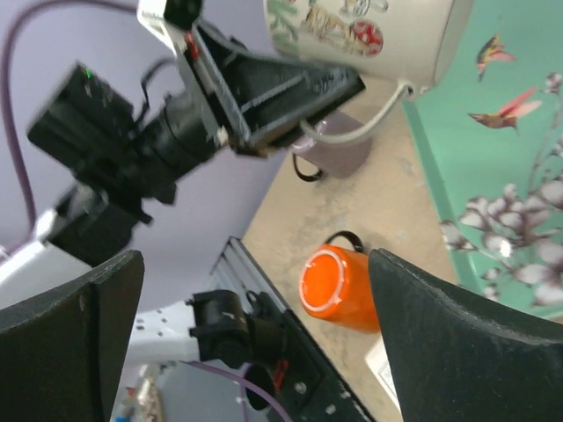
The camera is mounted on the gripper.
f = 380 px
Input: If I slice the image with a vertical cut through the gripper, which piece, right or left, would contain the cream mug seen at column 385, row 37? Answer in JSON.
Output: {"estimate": "right"}
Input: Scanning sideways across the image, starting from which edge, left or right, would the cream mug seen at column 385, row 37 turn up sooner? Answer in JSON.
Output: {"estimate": "right"}
